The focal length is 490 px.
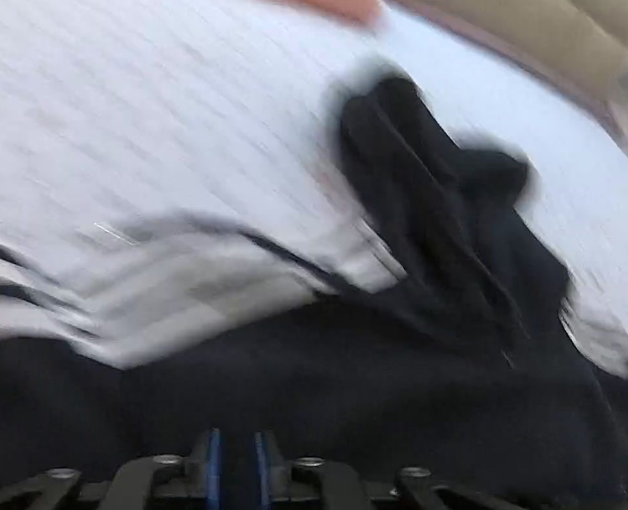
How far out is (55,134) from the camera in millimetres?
308

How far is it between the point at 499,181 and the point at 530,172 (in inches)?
2.06

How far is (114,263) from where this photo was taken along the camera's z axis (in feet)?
0.812

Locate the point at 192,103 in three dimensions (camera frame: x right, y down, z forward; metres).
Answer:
(-0.102, -0.135, 0.405)

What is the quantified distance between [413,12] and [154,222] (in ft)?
4.359

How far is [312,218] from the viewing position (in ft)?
1.143

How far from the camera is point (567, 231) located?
1.859 feet

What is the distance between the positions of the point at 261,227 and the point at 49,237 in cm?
13.5

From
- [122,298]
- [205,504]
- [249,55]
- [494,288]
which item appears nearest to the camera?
[205,504]

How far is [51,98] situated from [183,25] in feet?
0.884

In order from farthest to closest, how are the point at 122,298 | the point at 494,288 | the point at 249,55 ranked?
the point at 249,55 → the point at 494,288 → the point at 122,298

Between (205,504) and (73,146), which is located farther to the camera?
(73,146)

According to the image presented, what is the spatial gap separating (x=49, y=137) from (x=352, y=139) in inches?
9.46

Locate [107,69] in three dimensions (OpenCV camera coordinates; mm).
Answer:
(-184, -179, 402)

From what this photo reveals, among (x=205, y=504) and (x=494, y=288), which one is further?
(x=494, y=288)

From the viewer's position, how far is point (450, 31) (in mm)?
1327

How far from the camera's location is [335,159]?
428 mm

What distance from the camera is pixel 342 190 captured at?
39.4 centimetres

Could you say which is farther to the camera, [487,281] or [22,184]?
[487,281]

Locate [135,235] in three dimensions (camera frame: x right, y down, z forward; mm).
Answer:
(-103, -13, 269)

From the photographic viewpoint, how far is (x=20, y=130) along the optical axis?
0.297m

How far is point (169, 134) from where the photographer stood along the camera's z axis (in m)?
0.356

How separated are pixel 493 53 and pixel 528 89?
0.268m
